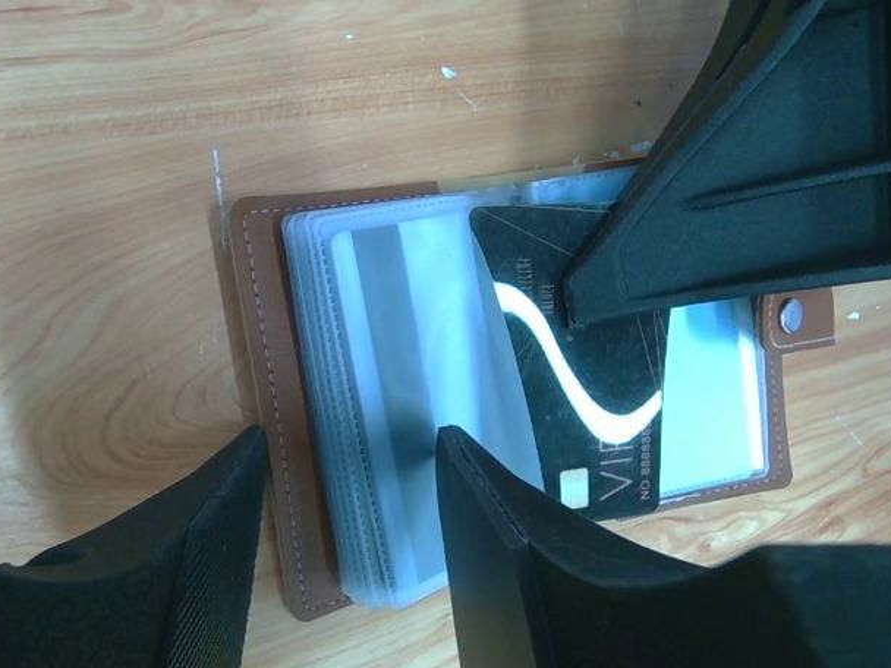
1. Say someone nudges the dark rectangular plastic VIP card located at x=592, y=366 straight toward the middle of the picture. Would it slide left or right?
left
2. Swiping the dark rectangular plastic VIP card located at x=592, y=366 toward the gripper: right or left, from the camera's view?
left
